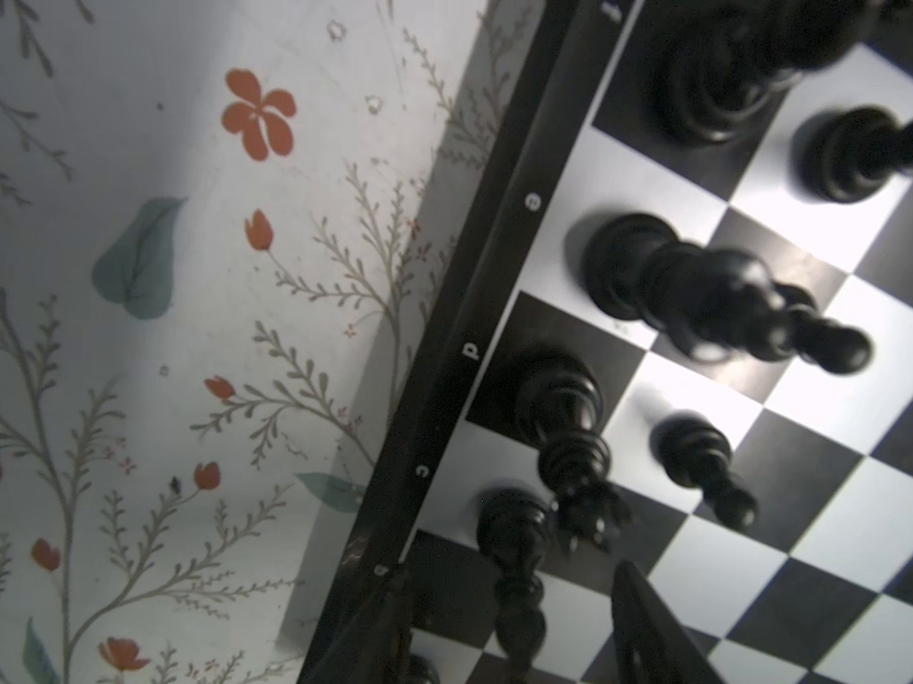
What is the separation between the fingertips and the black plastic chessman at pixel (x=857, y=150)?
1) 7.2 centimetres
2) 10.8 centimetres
2
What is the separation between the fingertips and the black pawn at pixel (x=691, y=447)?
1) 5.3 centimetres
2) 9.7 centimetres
1
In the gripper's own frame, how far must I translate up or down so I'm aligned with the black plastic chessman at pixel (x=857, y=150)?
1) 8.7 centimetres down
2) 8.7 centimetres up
2
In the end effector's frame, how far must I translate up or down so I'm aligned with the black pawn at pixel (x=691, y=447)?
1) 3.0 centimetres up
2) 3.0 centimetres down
1
